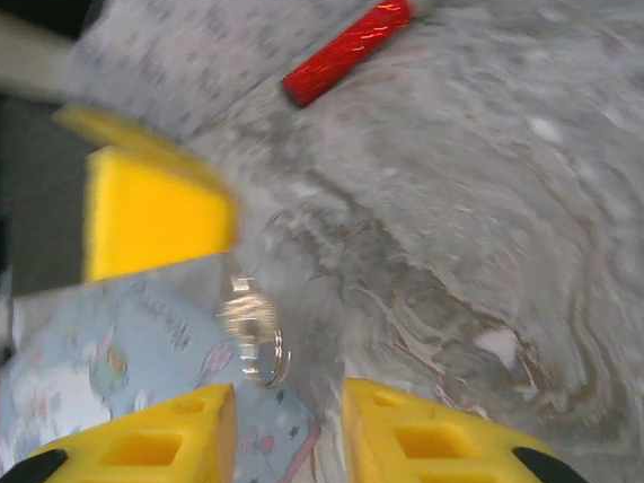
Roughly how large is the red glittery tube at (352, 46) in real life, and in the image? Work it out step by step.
True size ~ 18.8 cm
Opposite edges: (290, 96), (411, 0)
Size in pixels = sqrt((411 - 290)**2 + (96 - 0)**2) = 154 px
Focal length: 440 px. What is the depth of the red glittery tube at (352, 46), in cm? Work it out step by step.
Depth = focal length * true size / size in pixels = 440 * 18.8 / 154 = 53.7 cm
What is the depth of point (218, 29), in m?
0.65
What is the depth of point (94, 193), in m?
0.11
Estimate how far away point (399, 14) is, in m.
0.52
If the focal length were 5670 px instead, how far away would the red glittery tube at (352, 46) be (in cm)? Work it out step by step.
Depth = focal length * true size / size in pixels = 5670 * 18.8 / 154 = 692.2 cm
